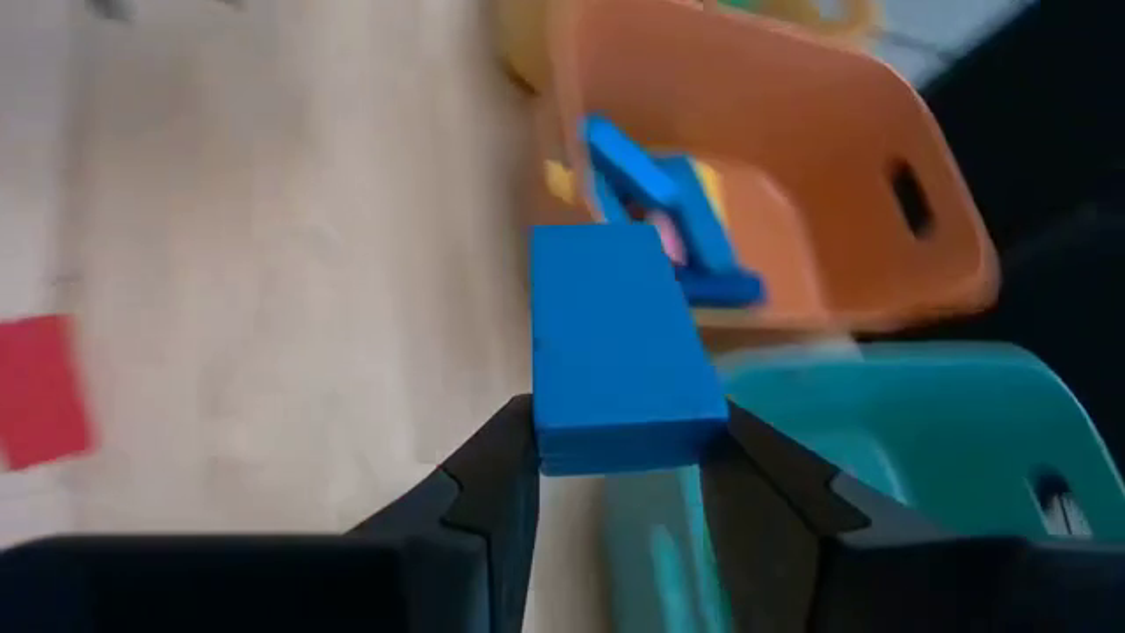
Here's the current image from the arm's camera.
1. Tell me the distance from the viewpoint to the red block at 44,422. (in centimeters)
approx. 23.4 cm
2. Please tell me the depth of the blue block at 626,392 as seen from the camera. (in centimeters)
approx. 9.1 cm
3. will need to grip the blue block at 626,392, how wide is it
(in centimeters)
approx. 2.8 cm
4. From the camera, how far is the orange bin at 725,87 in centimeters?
approx. 38.3 cm
